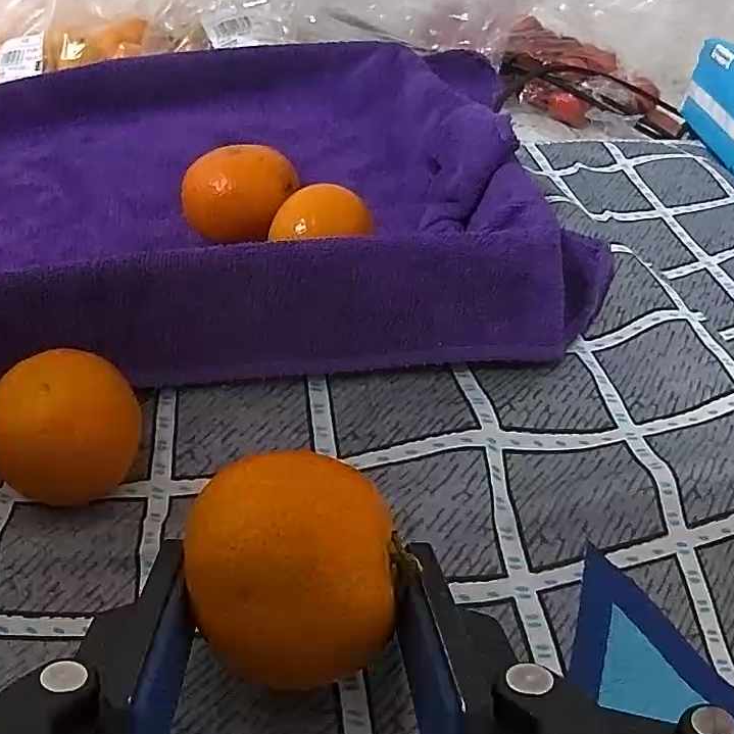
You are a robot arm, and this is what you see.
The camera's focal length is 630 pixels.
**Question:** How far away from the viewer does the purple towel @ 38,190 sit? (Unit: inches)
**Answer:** Approximately 10.3 inches.

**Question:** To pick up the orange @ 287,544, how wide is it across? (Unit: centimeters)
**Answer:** About 3.4 centimeters, judging by the image.

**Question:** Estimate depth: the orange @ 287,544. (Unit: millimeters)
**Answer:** It's 95 millimeters away.

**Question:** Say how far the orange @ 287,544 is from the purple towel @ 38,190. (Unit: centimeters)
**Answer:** It's about 23.5 centimeters.

